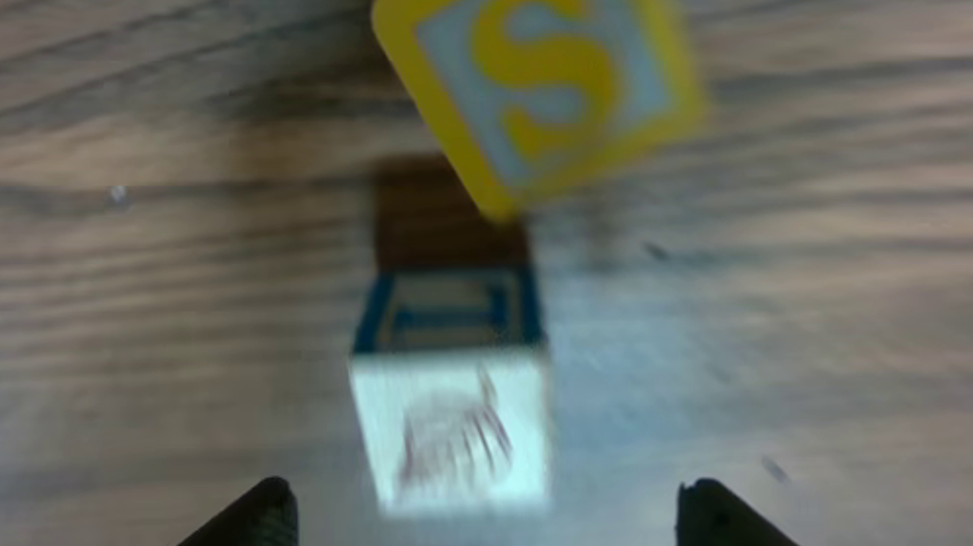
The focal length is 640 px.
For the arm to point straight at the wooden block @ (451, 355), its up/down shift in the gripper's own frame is 0.023 m up.
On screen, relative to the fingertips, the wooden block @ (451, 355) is higher.
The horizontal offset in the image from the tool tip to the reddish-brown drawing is 0.002 m to the left.
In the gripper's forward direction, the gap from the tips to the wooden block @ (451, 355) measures 0.009 m.
